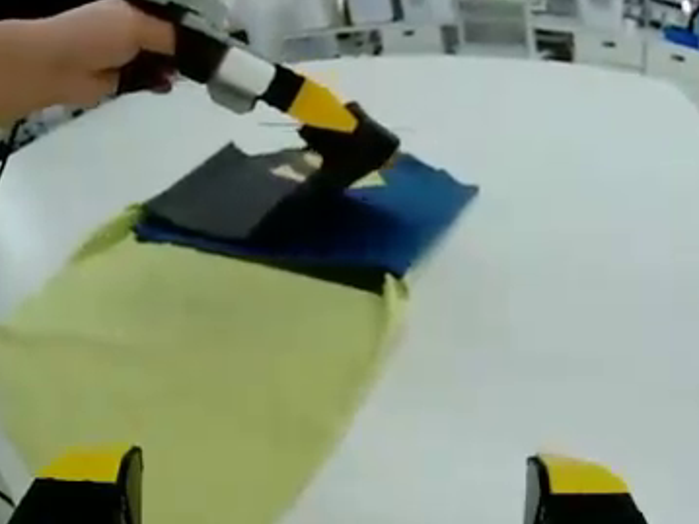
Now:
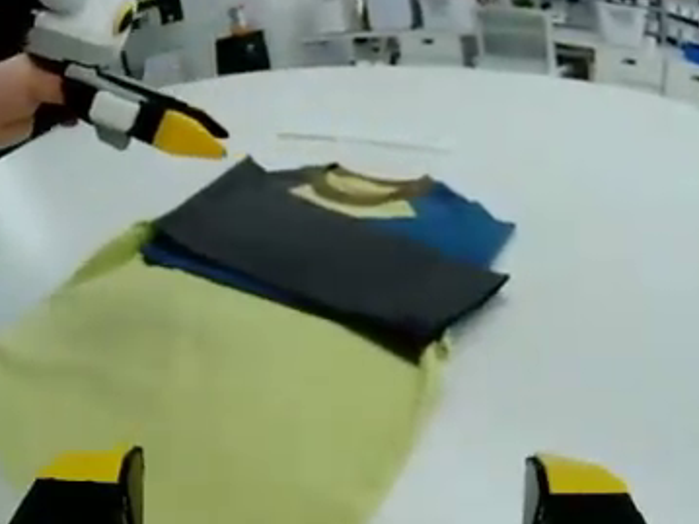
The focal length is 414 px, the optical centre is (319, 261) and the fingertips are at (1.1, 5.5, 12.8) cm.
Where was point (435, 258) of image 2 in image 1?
[400, 217]
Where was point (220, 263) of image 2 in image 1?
[205, 235]
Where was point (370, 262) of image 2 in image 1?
[341, 223]
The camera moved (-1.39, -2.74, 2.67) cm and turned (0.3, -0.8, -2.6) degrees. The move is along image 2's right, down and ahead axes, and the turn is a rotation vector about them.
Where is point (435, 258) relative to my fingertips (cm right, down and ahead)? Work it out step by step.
In image 1: (400, 217)
Lens distortion: small
Without the rotation = (400, 217) rotated by (-0.3, 0.8, 2.6) degrees = (408, 223)
Shift in y = 223 − 258 = -35 px
Pixels from centre = 223 − 261 = -38 px
Depth = (focal length × move down − pixels from centre × move ahead) / shift = (414 × (-2.74) − (-38) × 2.67) / (-35) = (-1134.36 − (-101.46)) / (-35) = -1032.9 / (-35) = 29.5 cm
Right of the camera ≈ 8.4 cm
Down from the camera ≈ -0.2 cm
From the fingertips = (right, down, depth) − fingertips = (8.4, -0.2, 29.5) − (1.1, 5.5, 12.8) = (7.3, -5.7, 16.7) cm
Would closing now pinch that exact spot? no
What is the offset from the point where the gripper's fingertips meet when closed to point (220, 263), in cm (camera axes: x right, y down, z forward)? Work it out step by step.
In image 1: (205, 235)
Lens distortion: small
Without the rotation = (205, 235) rotated by (-0.3, 0.8, 2.6) degrees = (212, 232)
Shift in y = 232 − 263 = -31 px
Pixels from centre = 232 − 261 = -29 px
Depth = (focal length × move down − pixels from centre × move ahead) / shift = (414 × (-2.74) − (-29) × 2.67) / (-31) = (-1134.36 − (-77.43)) / (-31) = -1056.93 / (-31) = 34.1 cm
Right of the camera = (x − centre x) × depth / focal length = (220 − 319) × 34.1 / 414 = -8.2 cm
Down from the camera = (y − centre y) × depth / focal length = (263 − 261) × 34.1 / 414 = 0.2 cm
From the fingertips = (right, down, depth) − fingertips = (-8.2, 0.2, 34.1) − (1.1, 5.5, 12.8) = (-9.3, -5.3, 21.3) cm
Would closing now pinch that exact spot? no
